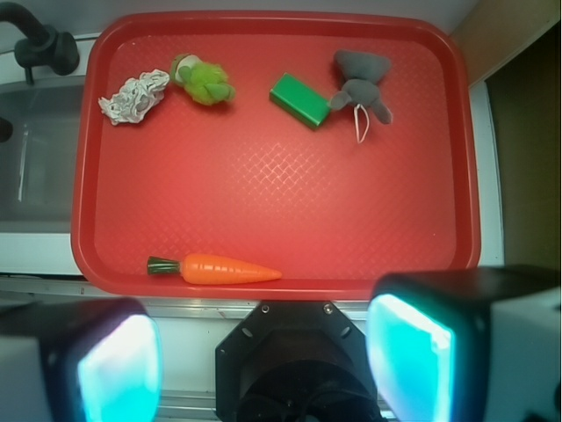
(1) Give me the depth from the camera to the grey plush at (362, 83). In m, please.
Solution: Roughly 0.276 meters from the viewpoint.
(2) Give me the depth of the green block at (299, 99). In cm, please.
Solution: It's roughly 29.2 centimeters from the lens.
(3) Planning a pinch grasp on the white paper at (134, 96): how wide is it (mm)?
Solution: Just about 34 millimeters.
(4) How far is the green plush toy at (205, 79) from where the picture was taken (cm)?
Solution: It's 26.8 centimeters away.
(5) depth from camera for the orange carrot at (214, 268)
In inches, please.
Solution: 10.7 inches or so.
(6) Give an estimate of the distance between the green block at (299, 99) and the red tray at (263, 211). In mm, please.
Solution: Around 119 millimeters, point to point.
